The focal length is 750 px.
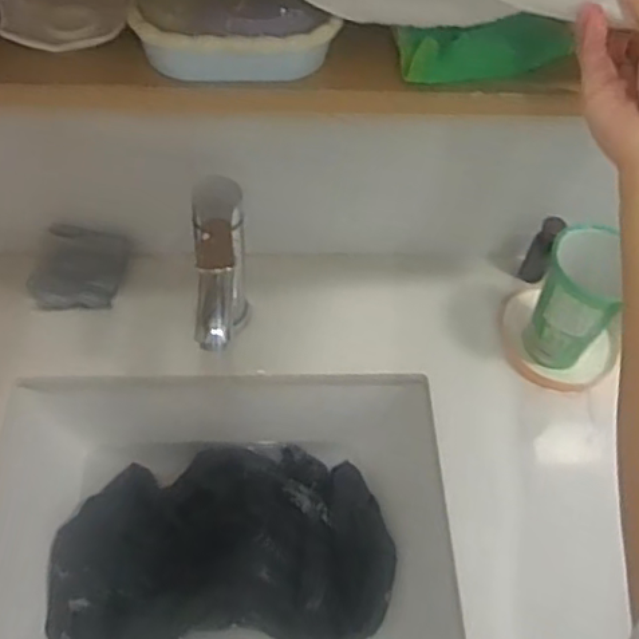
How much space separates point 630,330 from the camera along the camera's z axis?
372mm

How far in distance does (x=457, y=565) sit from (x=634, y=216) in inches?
14.77

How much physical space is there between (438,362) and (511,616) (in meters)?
0.23

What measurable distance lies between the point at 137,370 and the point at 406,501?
0.28m

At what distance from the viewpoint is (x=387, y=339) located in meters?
0.75

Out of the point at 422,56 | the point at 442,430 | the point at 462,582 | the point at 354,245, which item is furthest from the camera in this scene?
the point at 354,245

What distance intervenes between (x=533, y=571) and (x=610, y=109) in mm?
409

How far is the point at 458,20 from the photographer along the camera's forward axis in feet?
1.54

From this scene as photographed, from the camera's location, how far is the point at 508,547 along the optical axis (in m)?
0.67

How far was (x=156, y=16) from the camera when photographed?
1.498 feet

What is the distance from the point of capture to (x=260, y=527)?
76.1 cm

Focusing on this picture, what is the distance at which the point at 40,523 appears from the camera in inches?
28.29

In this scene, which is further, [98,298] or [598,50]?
[98,298]

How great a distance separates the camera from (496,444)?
717 millimetres

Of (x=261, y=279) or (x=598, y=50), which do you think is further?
(x=261, y=279)

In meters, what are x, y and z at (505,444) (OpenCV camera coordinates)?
(0.174, 0.114, 0.717)

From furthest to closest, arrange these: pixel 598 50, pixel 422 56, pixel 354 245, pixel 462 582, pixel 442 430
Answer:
pixel 354 245 > pixel 442 430 > pixel 462 582 > pixel 422 56 > pixel 598 50

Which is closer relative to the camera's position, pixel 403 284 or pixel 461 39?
pixel 461 39

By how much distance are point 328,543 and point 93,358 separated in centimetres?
28.7

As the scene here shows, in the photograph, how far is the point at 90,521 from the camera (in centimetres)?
75.0

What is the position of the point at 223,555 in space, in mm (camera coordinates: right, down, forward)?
(-95, 228, 754)

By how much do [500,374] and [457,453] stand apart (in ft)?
0.31

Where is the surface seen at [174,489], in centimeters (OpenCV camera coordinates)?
(-15.0, 17.3, 78.8)
